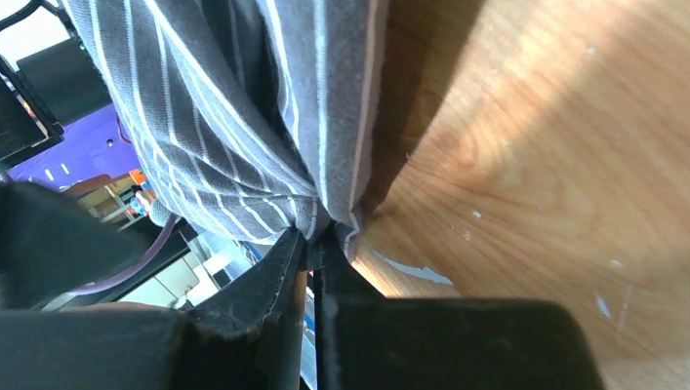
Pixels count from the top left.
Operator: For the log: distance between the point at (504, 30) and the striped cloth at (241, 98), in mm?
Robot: 55 mm
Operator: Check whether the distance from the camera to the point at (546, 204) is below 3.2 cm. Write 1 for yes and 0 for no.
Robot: 0
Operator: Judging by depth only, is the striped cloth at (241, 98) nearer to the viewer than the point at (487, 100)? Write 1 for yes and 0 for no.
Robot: 0
